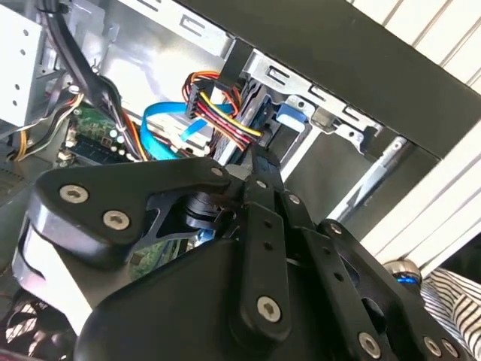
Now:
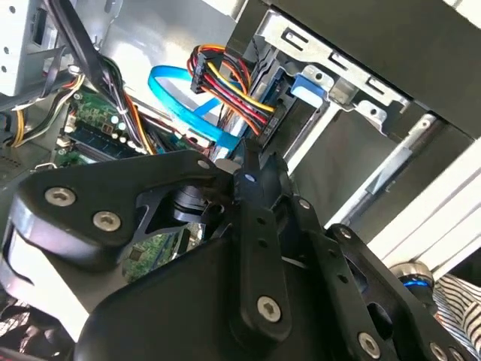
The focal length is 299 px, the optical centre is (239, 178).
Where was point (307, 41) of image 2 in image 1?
[289, 77]
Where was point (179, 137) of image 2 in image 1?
[175, 151]
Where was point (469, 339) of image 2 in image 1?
[458, 331]
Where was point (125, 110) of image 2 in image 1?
[123, 128]
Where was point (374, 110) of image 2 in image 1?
[352, 133]
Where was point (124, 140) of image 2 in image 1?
[123, 152]
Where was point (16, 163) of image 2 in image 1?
[19, 177]
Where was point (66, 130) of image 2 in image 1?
[67, 145]
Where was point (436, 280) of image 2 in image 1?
[424, 276]
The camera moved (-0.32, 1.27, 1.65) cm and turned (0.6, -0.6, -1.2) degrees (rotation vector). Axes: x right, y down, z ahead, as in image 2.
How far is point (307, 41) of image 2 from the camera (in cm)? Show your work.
Match in image 1: (289, 77)
Lens distortion: small
With the camera's turn undone = (289, 77) rotated by (-0.6, 0.6, 1.2) degrees = (294, 81)
Disparity in y = 81 − 41 = 40 px
Pixels from centre = 81 − 178 = -97 px
Depth = (focal length × move down − pixels from centre × move ahead) ÷ disparity = (299 × 1.27 − (-97) × 1.65) ÷ 40 = (379.73 − (-160.05)) ÷ 40 = 539.78 ÷ 40 = 13.5 cm
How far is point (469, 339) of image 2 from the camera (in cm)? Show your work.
Match in image 1: (458, 331)
Lens distortion: small
With the camera's turn undone = (458, 331) rotated by (-0.6, 0.6, 1.2) degrees = (461, 341)
Disparity in x = 461 − 469 = -8 px, too small to triangulate
Estimated depth ≈ 56.8 cm
